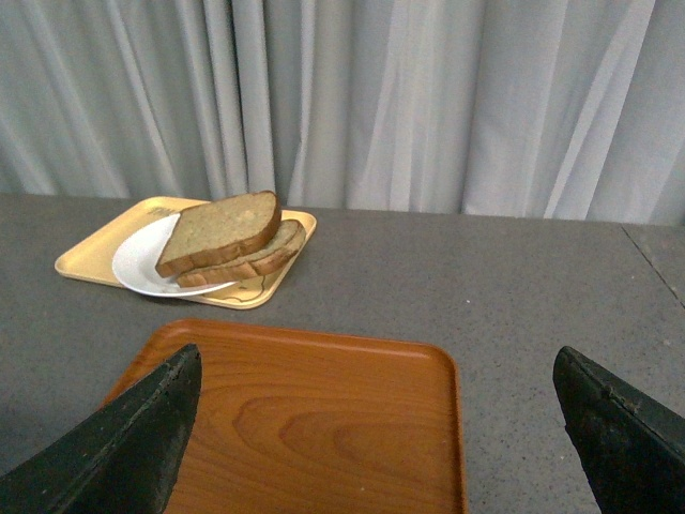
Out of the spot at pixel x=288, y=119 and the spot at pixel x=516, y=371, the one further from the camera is the spot at pixel x=288, y=119.
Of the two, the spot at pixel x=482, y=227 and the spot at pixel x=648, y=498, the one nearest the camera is the spot at pixel x=648, y=498.
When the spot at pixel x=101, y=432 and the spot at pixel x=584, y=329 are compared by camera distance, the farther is the spot at pixel x=584, y=329.
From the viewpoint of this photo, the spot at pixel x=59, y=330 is 47.0 cm away.
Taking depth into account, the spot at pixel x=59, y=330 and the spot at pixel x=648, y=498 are 54.3 cm apart.
